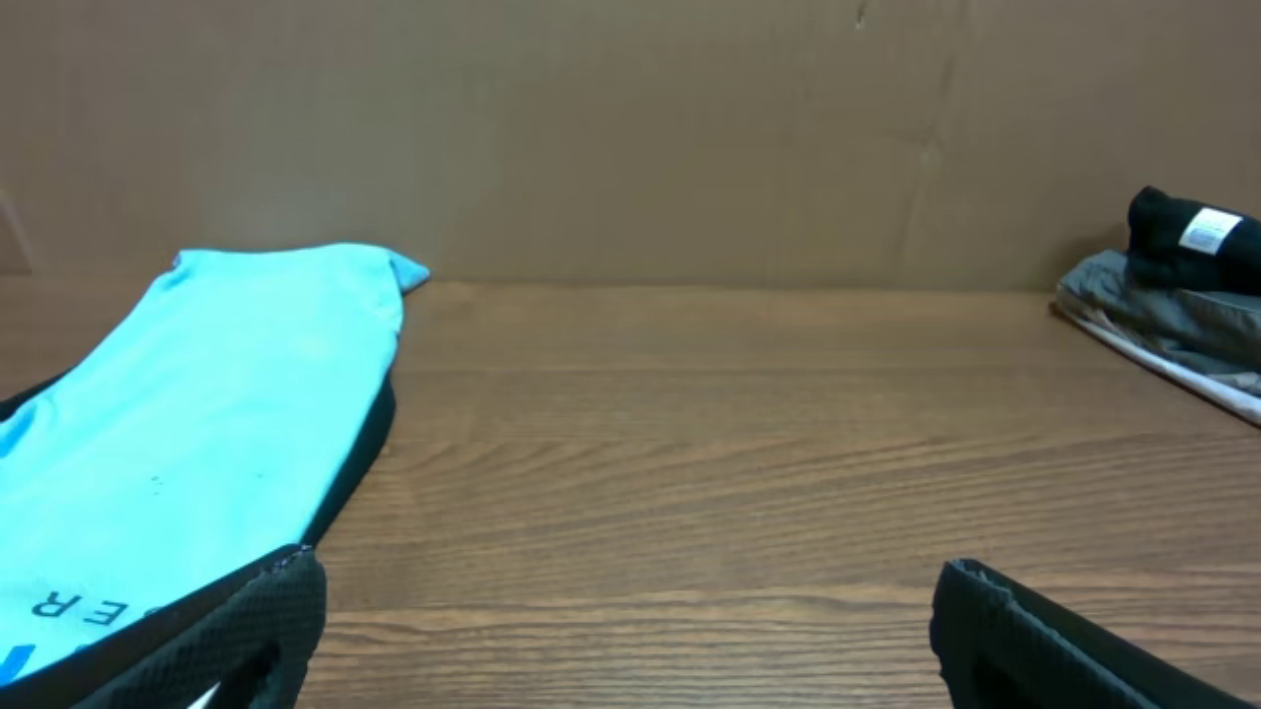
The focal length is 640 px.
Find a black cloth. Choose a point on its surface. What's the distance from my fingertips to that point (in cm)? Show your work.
Where the fingertips would meet: pixel (626, 582), depth ≈ 9.5 cm
Black cloth: pixel (1167, 264), depth ≈ 54.2 cm
Ahead = object depth − fingertip depth = 54.2 − 9.5 = 44.7 cm
Right of the fingertips ≈ 45.9 cm
Down from the fingertips ≈ -11.2 cm
Total distance = √(ahead² + right² + down²) = √(44.7² + 45.9² + (-11.2)²) = 65.0 cm
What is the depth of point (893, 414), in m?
0.457
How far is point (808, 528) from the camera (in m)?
0.351
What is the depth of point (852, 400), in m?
0.469
